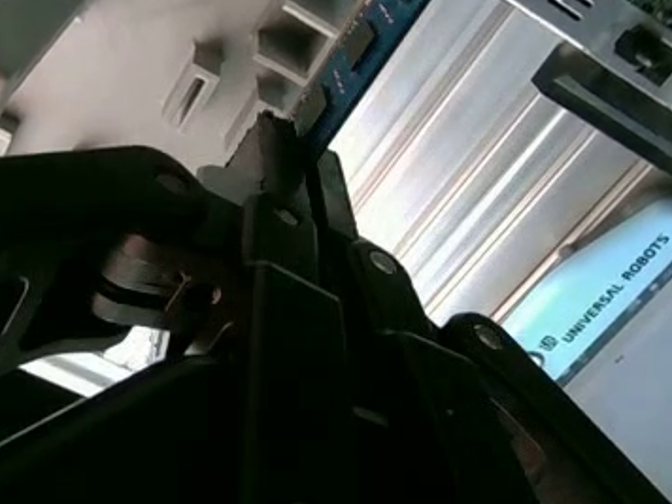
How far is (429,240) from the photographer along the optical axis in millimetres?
442

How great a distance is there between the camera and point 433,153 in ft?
1.352

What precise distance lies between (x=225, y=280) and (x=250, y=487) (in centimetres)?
4.7

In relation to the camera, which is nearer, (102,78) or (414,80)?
(102,78)

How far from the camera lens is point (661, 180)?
0.432 metres

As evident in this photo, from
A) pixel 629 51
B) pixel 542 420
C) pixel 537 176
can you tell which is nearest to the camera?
pixel 542 420

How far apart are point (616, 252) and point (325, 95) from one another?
29.9 cm

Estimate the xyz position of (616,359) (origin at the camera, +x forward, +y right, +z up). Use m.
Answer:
(0.465, 0.162, -0.063)

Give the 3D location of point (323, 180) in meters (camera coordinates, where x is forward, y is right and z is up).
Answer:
(0.151, -0.003, 0.014)

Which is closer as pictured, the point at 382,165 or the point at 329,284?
the point at 329,284

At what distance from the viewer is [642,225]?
1.350ft

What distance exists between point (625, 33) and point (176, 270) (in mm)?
151

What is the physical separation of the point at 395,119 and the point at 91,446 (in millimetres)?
344

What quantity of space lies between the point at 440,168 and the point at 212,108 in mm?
129

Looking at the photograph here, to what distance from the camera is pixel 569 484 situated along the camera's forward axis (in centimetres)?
11.0

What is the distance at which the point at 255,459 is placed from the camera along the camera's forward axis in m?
0.072

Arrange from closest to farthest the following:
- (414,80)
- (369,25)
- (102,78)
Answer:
(369,25), (102,78), (414,80)

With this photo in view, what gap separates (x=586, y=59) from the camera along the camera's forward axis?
0.241m

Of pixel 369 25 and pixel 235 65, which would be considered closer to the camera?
pixel 369 25

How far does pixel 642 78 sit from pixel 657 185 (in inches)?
9.29

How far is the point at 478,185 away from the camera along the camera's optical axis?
426 millimetres

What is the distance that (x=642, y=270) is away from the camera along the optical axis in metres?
0.426

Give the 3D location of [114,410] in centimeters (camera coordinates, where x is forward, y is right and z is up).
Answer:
(7.6, -2.3, -1.6)
